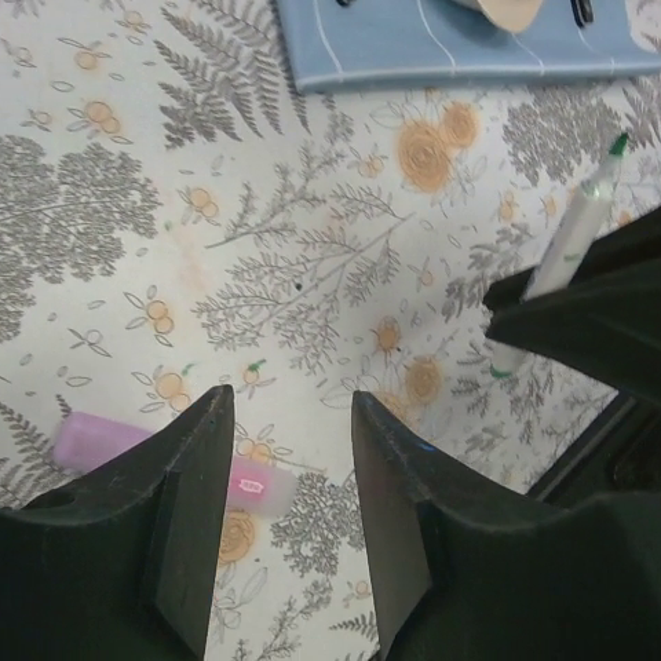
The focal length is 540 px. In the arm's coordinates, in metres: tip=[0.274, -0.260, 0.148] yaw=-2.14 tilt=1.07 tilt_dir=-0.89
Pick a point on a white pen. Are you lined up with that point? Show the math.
White pen: at (590, 207)
Spot straight below the gripper: (164, 396)
Gap right in the picture ≈ 0.097 m
Gap up in the picture ≈ 0.064 m
Picture right, in the arm's axes = (cos(yaw), sin(yaw)) = (cos(-2.14), sin(-2.14)) = (-0.539, -0.842)
Picture up, in the arm's axes = (-sin(yaw), cos(yaw)) = (0.842, -0.539)
Move = gap right * picture right + gap up * picture up = 0.097 * (-0.539, -0.842) + 0.064 * (0.842, -0.539) = (0.002, -0.116) m
New position = tip + move = (0.274, -0.260) + (0.002, -0.116) = (0.276, -0.376) m
Distance to move = sqrt(0.002^2 + (-0.116)^2) = 0.116 m
Lined up (within 0.02 m)? 0.116 >= 0.02, so no
